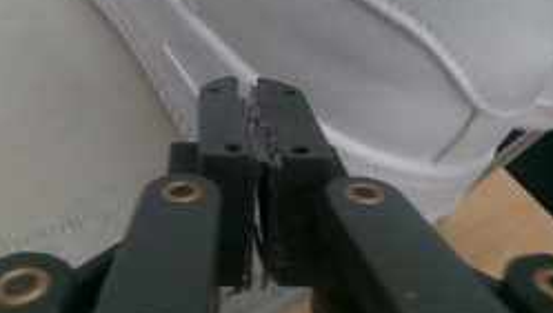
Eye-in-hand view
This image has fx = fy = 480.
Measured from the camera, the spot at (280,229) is 9 cm away.
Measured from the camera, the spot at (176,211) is 7 cm away.
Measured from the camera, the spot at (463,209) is 53 cm away.
